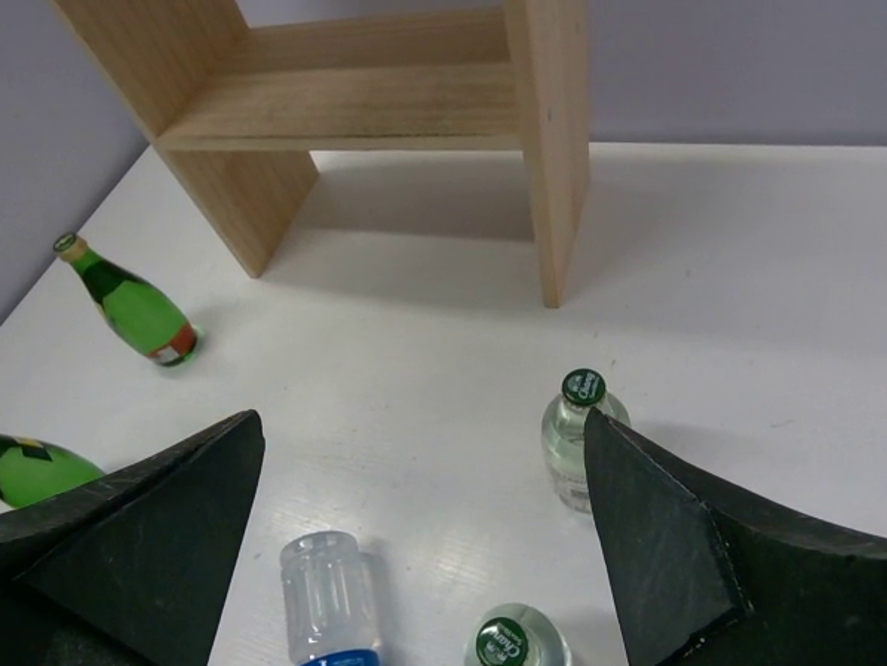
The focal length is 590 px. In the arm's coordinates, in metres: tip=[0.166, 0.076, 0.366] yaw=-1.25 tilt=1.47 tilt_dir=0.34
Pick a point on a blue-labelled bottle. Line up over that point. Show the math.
Blue-labelled bottle: at (328, 601)
Where the gripper would land: (532, 605)
Offset right in the image ~ -0.163 m
Offset up in the image ~ 0.023 m
Image right, in the arm's axes = (cos(yaw), sin(yaw)) = (cos(-1.25), sin(-1.25)) = (0.315, -0.949)
Image up, in the arm's axes = (-sin(yaw), cos(yaw)) = (0.949, 0.315)
Move = offset right * image right + offset up * image up = -0.163 * (0.315, -0.949) + 0.023 * (0.949, 0.315) = (-0.030, 0.162) m
New position = tip + move = (0.166, 0.076) + (-0.030, 0.162) = (0.136, 0.238) m
Length of the move = sqrt((-0.030)**2 + 0.162**2) = 0.165 m
Lined up to begin with (within 0.02 m)? 0.165 >= 0.02, so no
